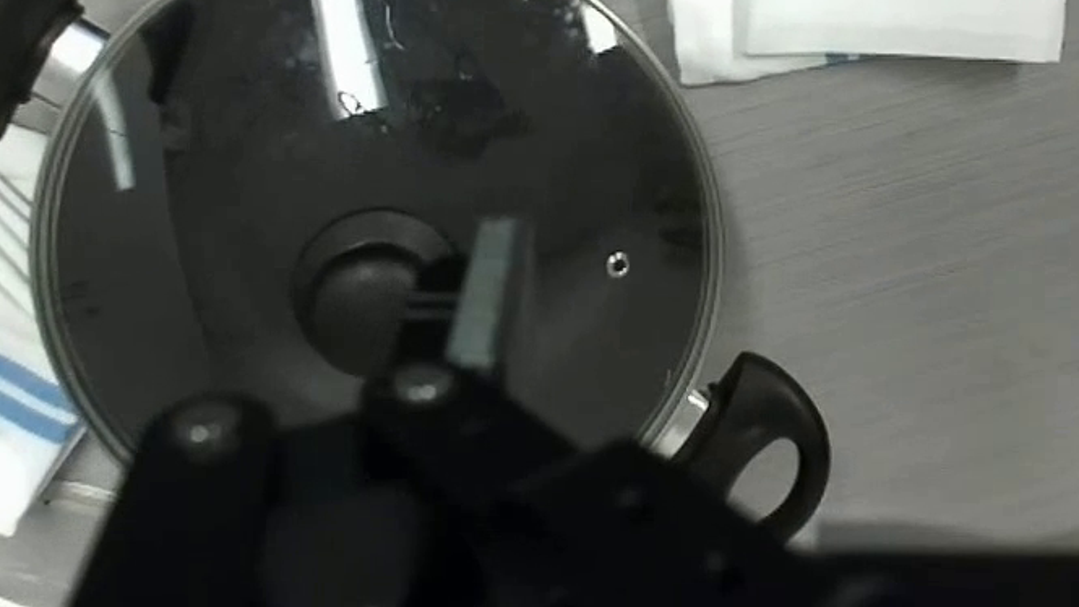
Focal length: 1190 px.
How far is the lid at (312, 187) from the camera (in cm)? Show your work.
Real span ≈ 23.6 cm
Edge pixels: (41, 194), (711, 178)
Span in pixels = √((711 − 41)² + (194 − 178)²) = 670 px
Distance = focal length × real span ÷ span in pixels = 1190 × 23.6 ÷ 670 = 41.9 cm
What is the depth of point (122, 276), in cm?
42.3
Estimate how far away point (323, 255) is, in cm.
39.0
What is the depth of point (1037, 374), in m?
0.580
